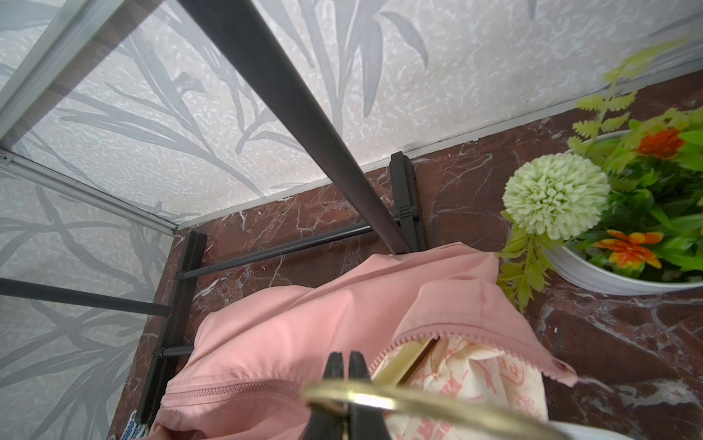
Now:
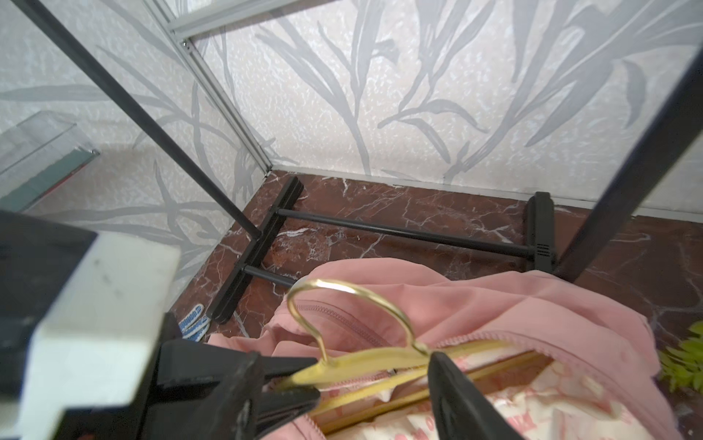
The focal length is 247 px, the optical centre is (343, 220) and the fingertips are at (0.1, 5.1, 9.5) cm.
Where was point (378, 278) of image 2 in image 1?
[236, 325]
